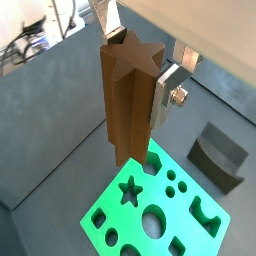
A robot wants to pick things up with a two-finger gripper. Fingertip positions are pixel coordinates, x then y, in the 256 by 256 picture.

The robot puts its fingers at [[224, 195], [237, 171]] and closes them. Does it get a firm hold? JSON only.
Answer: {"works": false, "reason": "off_balance"}

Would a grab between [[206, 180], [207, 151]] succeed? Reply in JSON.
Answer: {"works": true}

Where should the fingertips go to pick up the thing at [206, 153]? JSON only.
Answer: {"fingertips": [[226, 166], [235, 201]]}

